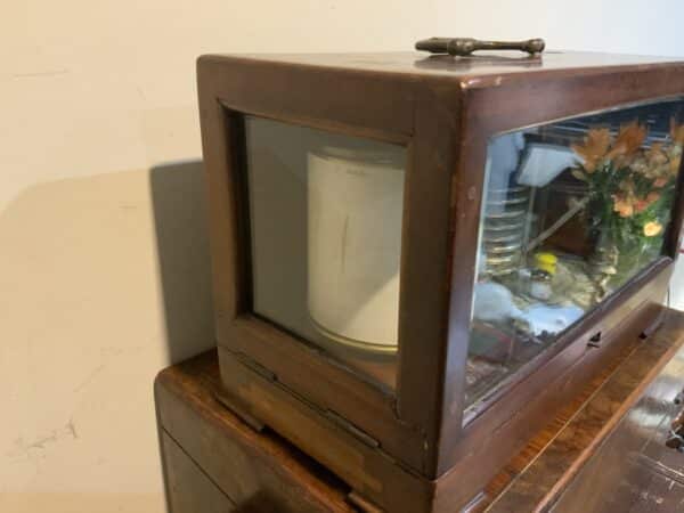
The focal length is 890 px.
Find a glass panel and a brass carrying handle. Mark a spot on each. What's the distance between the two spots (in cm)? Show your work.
Glass panel: at (327, 239), depth ~ 49.2 cm
Brass carrying handle: at (477, 46), depth ~ 47.9 cm
Gap across the image ~ 13.1 cm
Depth gap = 49.2 - 47.9 = 1.3 cm
Distance = sqrt(gap across the image**2 + depth gap**2) = sqrt(13.1**2 + 1.3**2) = 13.2 cm
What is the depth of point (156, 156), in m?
0.555
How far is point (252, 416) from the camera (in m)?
0.540
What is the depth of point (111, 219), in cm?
54.5
